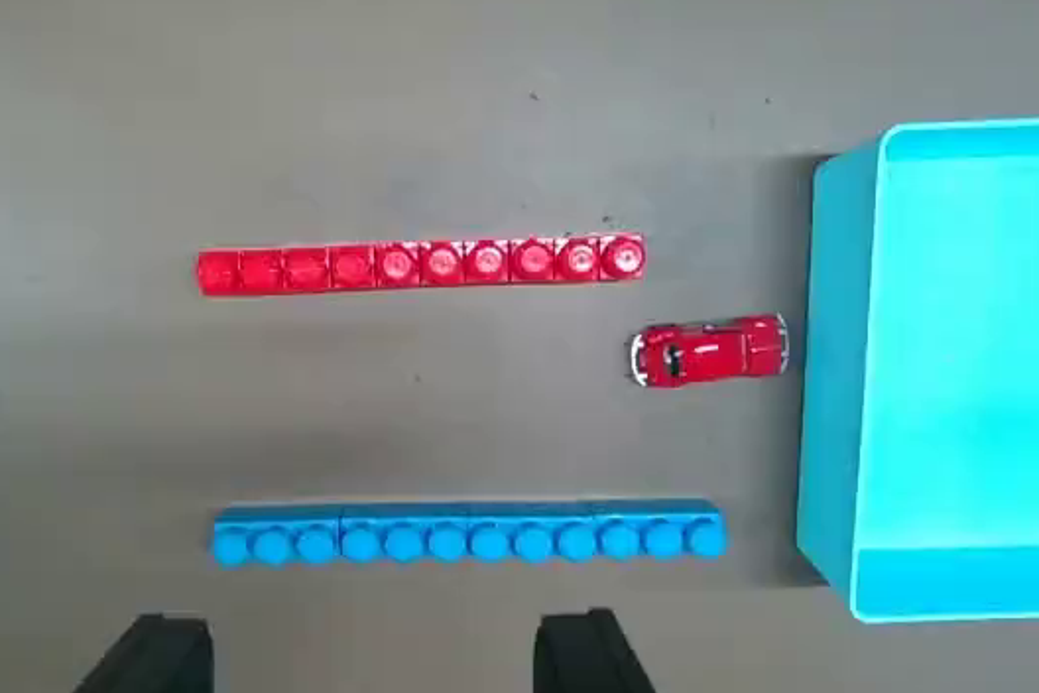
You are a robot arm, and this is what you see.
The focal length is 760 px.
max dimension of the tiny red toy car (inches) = 4
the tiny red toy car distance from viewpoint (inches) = 21
